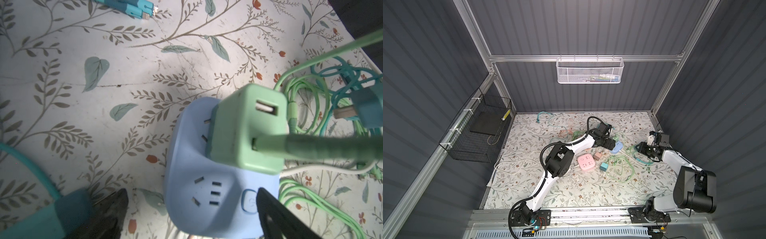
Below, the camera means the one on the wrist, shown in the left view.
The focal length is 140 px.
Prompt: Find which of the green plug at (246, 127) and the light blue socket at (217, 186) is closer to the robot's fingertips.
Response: light blue socket

